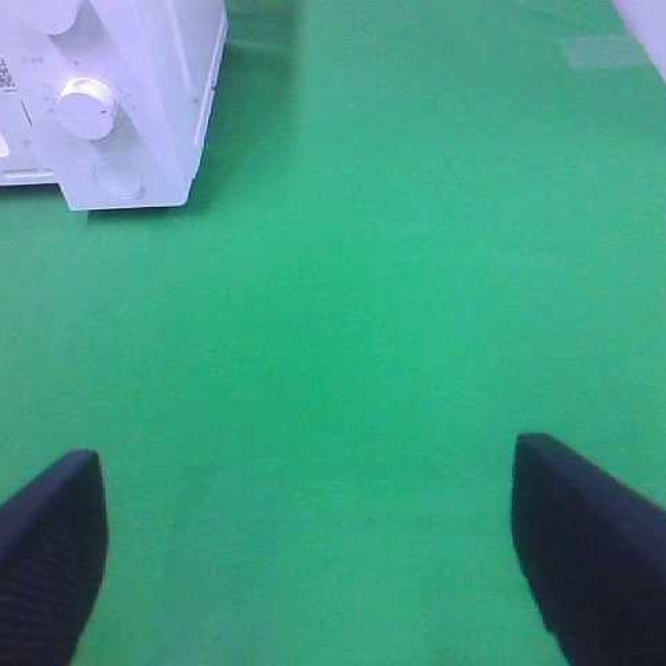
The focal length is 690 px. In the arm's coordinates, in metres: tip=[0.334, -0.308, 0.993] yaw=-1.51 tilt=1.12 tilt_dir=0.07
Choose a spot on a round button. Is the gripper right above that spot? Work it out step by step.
Round button: pixel (86, 103)
Spot straight below the gripper: below the picture
Error right in the picture ≈ -0.133 m
Error up in the picture ≈ 0.346 m
Picture right, in the arm's axes = (cos(yaw), sin(yaw)) = (cos(-1.51), sin(-1.51)) = (0.061, -0.998)
Picture up, in the arm's axes = (-sin(yaw), cos(yaw)) = (0.998, 0.061)
Move = error right × picture right + error up × picture up = -0.133 × (0.061, -0.998) + 0.346 × (0.998, 0.061) = (0.337, 0.154) m
Goal = tip + move = (0.334, -0.308) + (0.337, 0.154) = (0.671, -0.154) m
Distance to move = √(0.337² + 0.154²) = 0.371 m
Lined up (within 0.02 m)? 0.371 ≥ 0.02, so no
